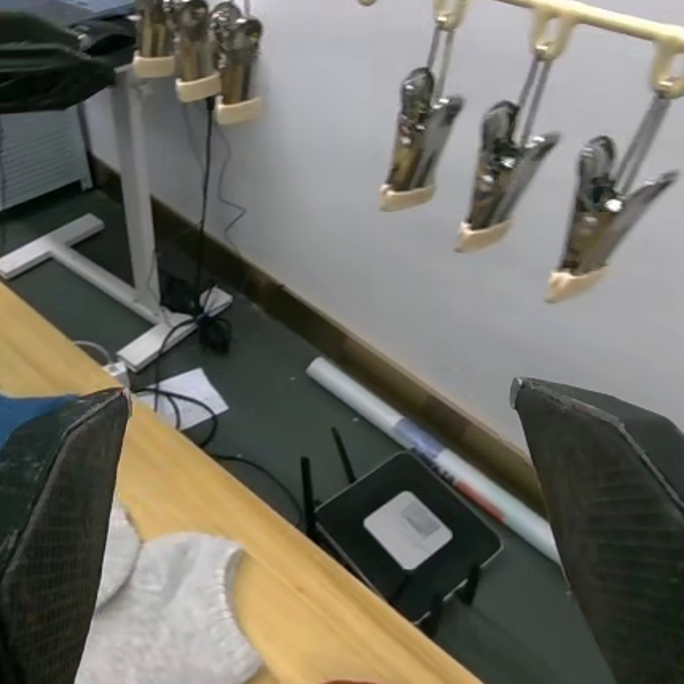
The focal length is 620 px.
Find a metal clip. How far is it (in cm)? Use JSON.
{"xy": [608, 211], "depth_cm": 18.6}
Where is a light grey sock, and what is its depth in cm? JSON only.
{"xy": [168, 654], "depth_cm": 28.7}
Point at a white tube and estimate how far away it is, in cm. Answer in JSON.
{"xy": [455, 471], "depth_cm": 107.3}
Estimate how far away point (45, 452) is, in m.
0.076
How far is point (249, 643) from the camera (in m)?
0.289
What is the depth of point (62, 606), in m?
0.074
